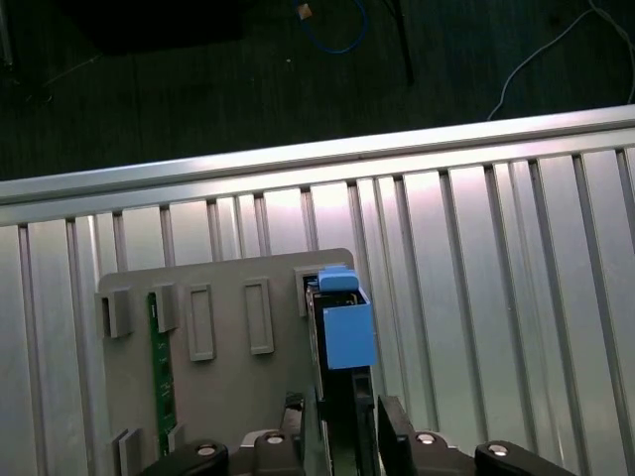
Input: which is nearer, point [175, 147] or point [466, 376]
Output: point [466, 376]
Input: How much greater is the camera distance to point [461, 67] than to point [568, 149]?
Output: 84.7cm
Input: Tell me how far it is between point [461, 67] and point [568, 149].
Output: 98.5cm
Input: So how far away from us is point [274, 127] in this picture?
Output: 115.1cm
